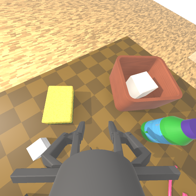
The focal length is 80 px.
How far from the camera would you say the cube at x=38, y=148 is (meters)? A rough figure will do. 0.16 m
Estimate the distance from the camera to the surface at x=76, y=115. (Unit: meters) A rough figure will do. 0.22 m
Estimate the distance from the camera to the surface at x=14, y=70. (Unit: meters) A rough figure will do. 1.19 m
